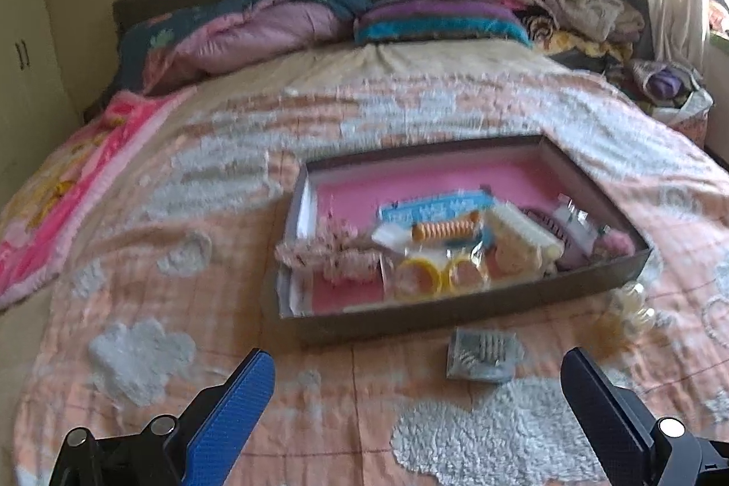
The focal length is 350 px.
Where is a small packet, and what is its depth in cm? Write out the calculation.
Location: (482, 354)
Edge pixels: (482, 382), (488, 329)
Apparent size = √((488 − 482)² + (382 − 329)²) = 53 px
Physical size ≈ 3.5 cm
Depth = focal length × physical size ÷ apparent size = 350 × 3.5 ÷ 53 = 23.1 cm
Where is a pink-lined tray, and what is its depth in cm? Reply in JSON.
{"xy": [588, 287], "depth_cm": 26.1}
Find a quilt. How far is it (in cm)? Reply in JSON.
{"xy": [474, 465], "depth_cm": 18.8}
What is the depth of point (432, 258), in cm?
26.8
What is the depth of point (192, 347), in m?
0.245
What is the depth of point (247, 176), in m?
0.433
